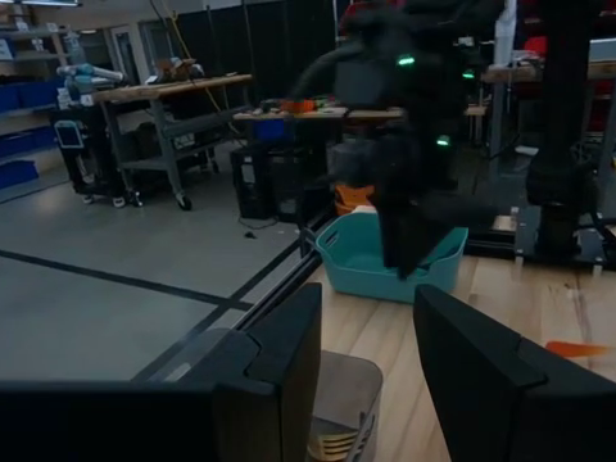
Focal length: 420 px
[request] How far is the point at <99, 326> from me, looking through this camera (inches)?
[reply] 82.7 inches
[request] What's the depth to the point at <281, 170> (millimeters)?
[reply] 2901 millimeters
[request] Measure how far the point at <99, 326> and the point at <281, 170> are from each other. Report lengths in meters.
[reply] 1.465 meters
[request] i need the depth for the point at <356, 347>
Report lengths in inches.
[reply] 19.6 inches
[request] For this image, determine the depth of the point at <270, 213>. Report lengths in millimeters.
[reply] 3108 millimeters
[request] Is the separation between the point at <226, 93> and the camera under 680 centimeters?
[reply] yes
